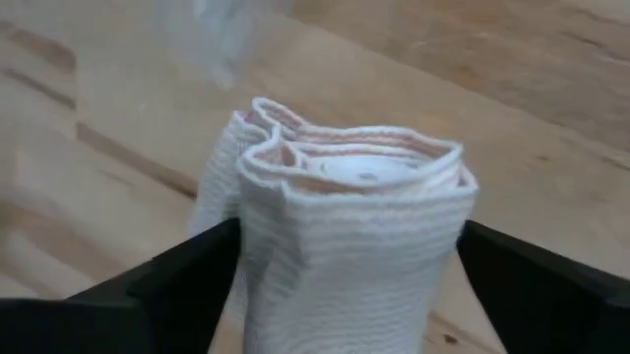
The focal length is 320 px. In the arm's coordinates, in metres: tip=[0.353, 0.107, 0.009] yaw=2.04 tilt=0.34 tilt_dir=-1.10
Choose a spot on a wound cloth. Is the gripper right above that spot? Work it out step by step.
Wound cloth: at (261, 256)
Where the gripper would land: (350, 232)
Error right in the picture ≈ -0.021 m
Error up in the picture ≈ 0.001 m
Picture right, in the arm's axes = (cos(yaw), sin(yaw)) = (cos(2.04), sin(2.04)) = (-0.452, 0.892)
Picture up, in the arm's axes = (-sin(yaw), cos(yaw)) = (-0.892, -0.452)
Move = error right × picture right + error up × picture up = -0.021 × (-0.452, 0.892) + 0.001 × (-0.892, -0.452) = (0.009, -0.019) m
New position = tip + move = (0.353, 0.107) + (0.009, -0.019) = (0.362, 0.088) m
Length of the move = √(0.009² + (-0.019)²) = 0.021 m
Lined up (within 0.02 m)? 0.021 ≥ 0.02, so no
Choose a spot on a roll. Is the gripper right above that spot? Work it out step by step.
Roll: at (354, 236)
Where the gripper would land: (350, 232)
Error right in the picture ≈ 0.007 m
Error up in the picture ≈ 0.014 m
Picture right, in the arm's axes = (cos(yaw), sin(yaw)) = (cos(2.04), sin(2.04)) = (-0.452, 0.892)
Picture up, in the arm's axes = (-sin(yaw), cos(yaw)) = (-0.892, -0.452)
Move = error right × picture right + error up × picture up = 0.007 × (-0.452, 0.892) + 0.014 × (-0.892, -0.452) = (-0.016, 0.000) m
New position = tip + move = (0.353, 0.107) + (-0.016, 0.000) = (0.337, 0.107) m
Length of the move = √((-0.016)² + 0.000²) = 0.016 m
Lined up (within 0.02 m)? 0.016 < 0.02, so yes
